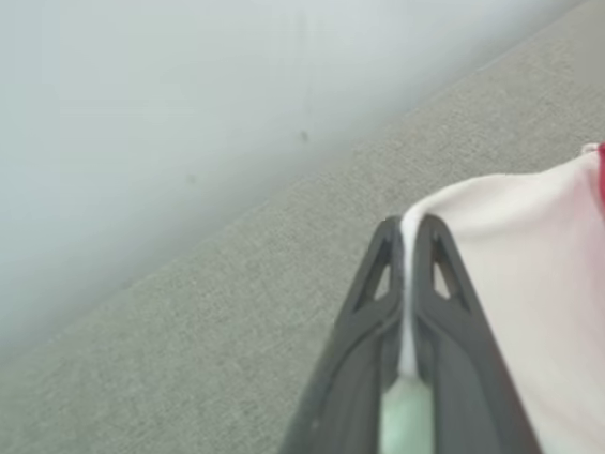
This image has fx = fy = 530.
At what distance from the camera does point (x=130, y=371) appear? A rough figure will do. 22 cm
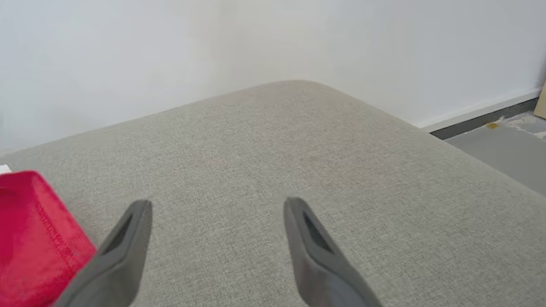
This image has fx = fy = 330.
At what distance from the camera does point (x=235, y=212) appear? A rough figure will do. 24 cm
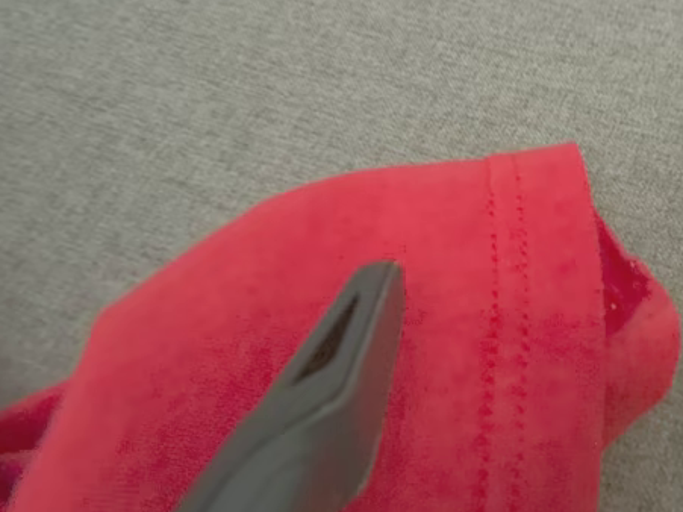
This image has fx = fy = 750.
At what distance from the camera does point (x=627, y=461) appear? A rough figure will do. 12 cm
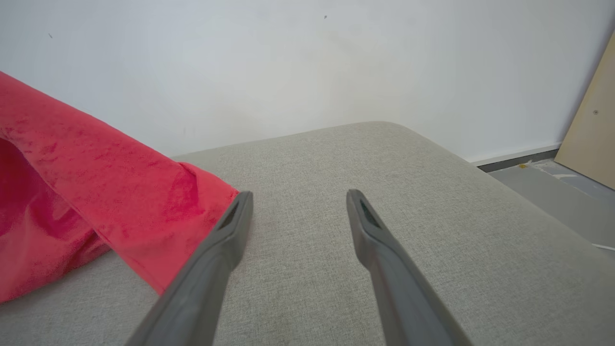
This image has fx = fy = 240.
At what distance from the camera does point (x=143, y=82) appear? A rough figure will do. 52 cm
